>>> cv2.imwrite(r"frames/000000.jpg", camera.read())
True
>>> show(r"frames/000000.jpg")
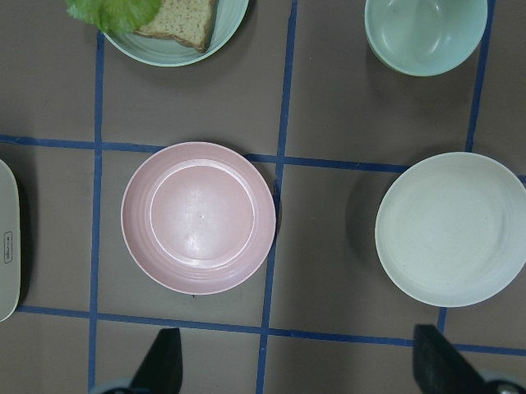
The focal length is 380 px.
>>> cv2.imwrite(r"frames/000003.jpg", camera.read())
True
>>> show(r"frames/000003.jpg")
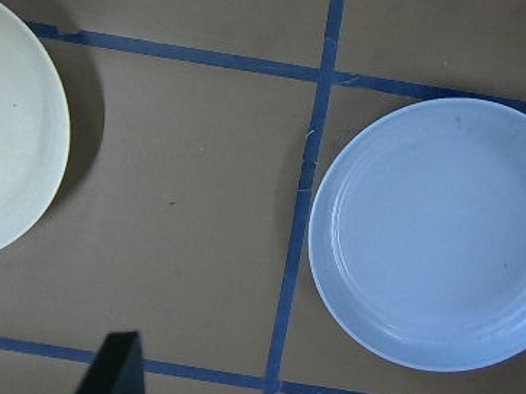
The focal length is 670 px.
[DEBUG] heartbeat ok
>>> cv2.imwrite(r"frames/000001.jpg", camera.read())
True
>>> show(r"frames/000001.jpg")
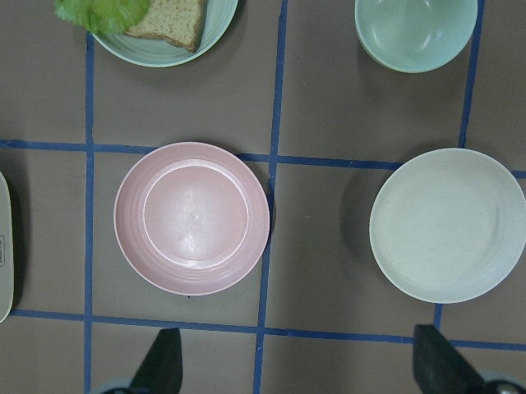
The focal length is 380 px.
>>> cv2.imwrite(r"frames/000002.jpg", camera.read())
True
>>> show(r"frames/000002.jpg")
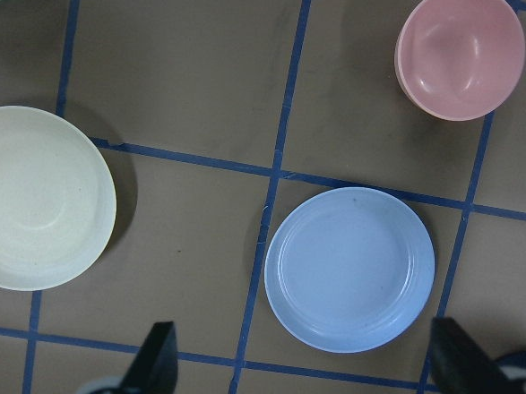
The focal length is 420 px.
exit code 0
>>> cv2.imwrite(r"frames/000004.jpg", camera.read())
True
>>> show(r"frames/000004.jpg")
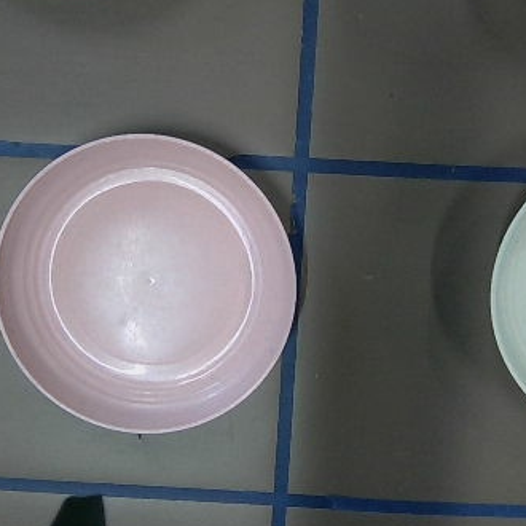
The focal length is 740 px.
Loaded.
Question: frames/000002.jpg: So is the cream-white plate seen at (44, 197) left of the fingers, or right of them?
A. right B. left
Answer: B

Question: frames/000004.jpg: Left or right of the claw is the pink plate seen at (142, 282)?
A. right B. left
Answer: B

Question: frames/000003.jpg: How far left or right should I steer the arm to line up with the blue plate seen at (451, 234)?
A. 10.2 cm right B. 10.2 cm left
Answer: A

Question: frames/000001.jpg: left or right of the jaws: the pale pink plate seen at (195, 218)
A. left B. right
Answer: A

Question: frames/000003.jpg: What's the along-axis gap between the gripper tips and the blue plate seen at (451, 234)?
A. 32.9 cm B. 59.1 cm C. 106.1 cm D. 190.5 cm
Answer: A

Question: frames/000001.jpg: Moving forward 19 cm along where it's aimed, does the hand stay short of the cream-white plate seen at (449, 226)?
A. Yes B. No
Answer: A

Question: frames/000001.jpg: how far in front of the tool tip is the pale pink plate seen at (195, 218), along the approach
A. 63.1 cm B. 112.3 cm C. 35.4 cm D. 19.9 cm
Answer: C

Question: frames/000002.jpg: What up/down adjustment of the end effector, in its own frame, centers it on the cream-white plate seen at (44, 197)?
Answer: 0.3 cm up

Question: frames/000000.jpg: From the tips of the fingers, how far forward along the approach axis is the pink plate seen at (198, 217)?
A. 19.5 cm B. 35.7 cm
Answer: B

